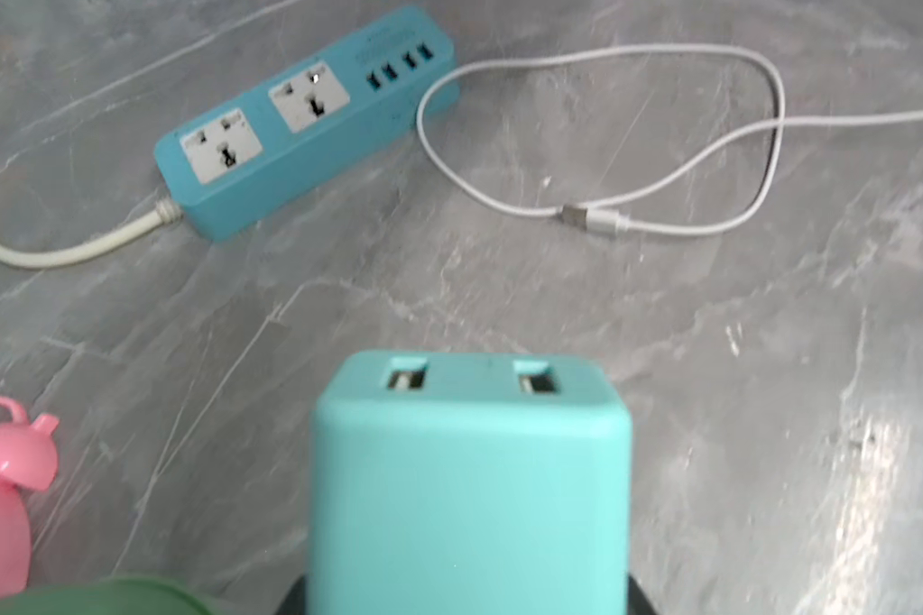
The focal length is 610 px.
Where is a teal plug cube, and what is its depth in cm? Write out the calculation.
Position in the image: (470, 452)
Edges: (310, 554), (627, 563)
Apparent span = sqrt((627 - 310)**2 + (563 - 554)**2) = 317 px
Actual span ~ 3.8 cm
Distance = focal length * actual span / apparent span = 610 * 3.8 / 317 = 7.3 cm
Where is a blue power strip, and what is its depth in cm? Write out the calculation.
Position in the image: (332, 110)
Edges: (173, 199), (450, 41)
Apparent span = sqrt((450 - 173)**2 + (199 - 41)**2) = 319 px
Actual span ~ 15.9 cm
Distance = focal length * actual span / apparent span = 610 * 15.9 / 319 = 30.4 cm
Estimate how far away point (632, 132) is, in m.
0.322
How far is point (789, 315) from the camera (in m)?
0.267
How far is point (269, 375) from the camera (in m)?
0.276
